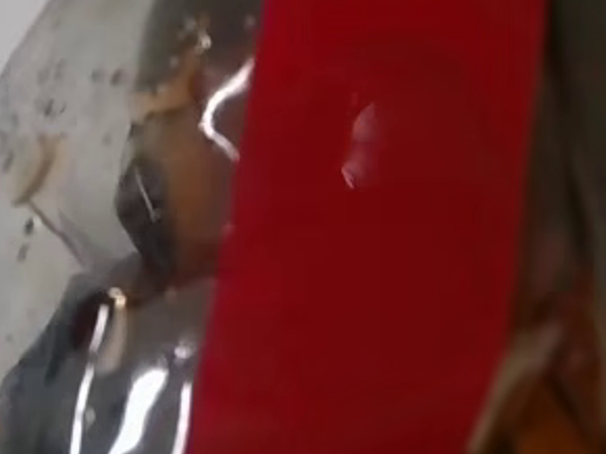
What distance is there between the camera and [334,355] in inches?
3.27

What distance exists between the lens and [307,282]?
0.087 metres

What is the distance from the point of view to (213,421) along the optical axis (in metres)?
0.069

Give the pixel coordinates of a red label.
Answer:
(380, 109)

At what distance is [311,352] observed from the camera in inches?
3.22

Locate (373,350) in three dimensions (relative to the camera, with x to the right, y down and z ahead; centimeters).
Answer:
(0.7, 1.3, 8.7)

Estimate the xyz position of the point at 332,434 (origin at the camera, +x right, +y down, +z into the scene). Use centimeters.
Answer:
(0.2, 1.8, 7.2)

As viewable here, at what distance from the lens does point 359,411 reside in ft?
0.249

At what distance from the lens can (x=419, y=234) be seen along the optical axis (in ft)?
0.313

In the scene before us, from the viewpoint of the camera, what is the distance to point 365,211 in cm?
9.4

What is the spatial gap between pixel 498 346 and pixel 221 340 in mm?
34

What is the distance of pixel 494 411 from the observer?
7.9cm
